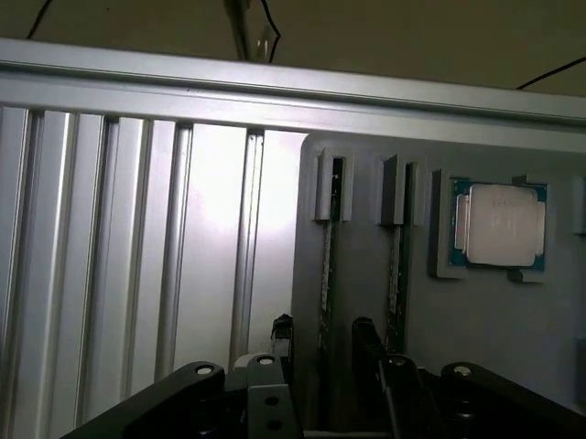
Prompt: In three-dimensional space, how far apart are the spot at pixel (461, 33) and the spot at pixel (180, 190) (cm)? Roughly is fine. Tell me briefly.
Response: Close to 124 cm.

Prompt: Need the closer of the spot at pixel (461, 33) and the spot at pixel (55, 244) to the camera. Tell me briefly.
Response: The spot at pixel (55, 244), I think.

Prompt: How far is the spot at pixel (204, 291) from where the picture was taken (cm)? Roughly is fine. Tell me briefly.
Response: Somewhere near 20 cm.

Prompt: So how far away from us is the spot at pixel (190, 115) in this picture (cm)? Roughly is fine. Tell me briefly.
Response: 20 cm or so.

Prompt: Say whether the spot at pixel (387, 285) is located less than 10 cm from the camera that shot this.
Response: No

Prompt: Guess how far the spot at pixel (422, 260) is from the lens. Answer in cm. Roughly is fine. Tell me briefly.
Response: 19 cm, roughly.

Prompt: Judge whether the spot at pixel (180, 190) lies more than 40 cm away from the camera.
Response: No

